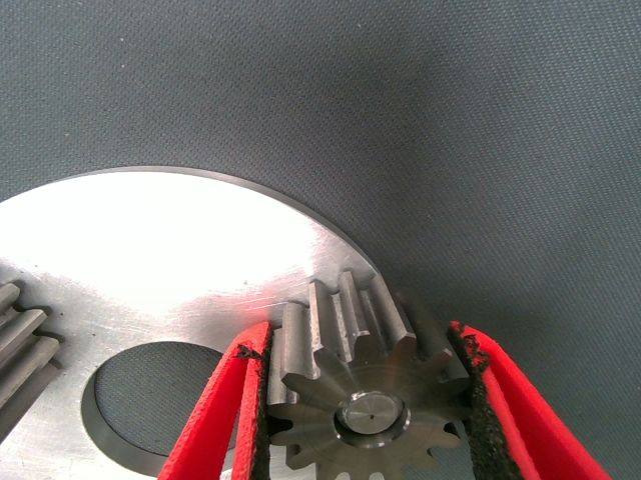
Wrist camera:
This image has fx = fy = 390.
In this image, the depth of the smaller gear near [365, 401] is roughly 7.7 cm.
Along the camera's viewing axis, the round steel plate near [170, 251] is 8.9 cm out.
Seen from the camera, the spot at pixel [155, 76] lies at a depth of 7.5 cm.
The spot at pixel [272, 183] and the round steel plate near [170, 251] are 2.8 cm apart.
